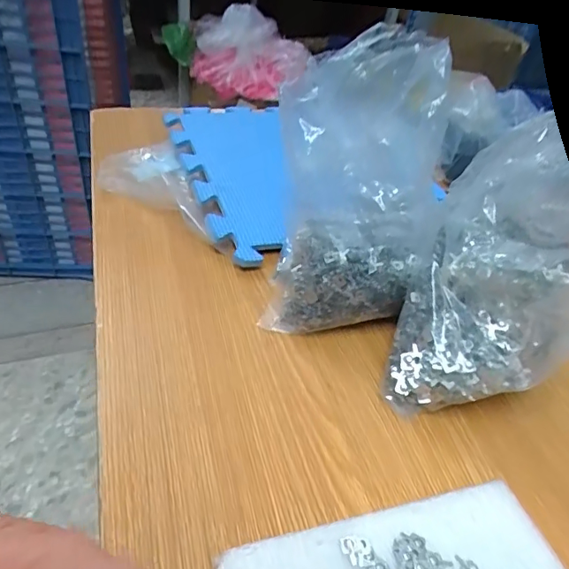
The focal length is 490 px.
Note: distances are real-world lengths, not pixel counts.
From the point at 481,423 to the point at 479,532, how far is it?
0.284 feet

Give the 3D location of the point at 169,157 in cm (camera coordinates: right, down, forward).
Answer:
(-13.8, -15.2, 59.2)

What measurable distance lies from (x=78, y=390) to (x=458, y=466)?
3.787ft

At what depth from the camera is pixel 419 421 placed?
352 mm

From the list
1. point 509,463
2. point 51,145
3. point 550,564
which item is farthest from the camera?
point 51,145

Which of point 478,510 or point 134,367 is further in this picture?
point 134,367

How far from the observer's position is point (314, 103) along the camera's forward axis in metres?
0.367

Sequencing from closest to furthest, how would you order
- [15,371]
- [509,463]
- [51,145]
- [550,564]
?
[550,564], [509,463], [15,371], [51,145]

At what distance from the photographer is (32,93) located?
4.506 feet

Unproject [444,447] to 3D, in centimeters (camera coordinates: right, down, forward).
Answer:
(11.0, 11.2, 34.0)

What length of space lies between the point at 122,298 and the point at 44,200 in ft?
4.139

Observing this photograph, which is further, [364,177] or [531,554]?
[364,177]

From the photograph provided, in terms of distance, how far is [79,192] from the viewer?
4.851 feet

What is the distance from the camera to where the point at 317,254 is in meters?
0.374

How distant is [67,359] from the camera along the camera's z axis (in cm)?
133.8

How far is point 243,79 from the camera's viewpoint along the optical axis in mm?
1939

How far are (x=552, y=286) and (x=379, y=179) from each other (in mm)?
148

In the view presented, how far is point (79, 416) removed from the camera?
3.905 feet

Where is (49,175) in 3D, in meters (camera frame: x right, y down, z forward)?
(-0.697, -0.323, 1.464)

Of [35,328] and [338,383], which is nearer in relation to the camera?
[338,383]

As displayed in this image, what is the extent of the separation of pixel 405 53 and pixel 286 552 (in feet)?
1.118

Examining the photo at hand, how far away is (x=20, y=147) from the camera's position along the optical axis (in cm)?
142.1

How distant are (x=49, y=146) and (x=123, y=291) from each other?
1.215 m
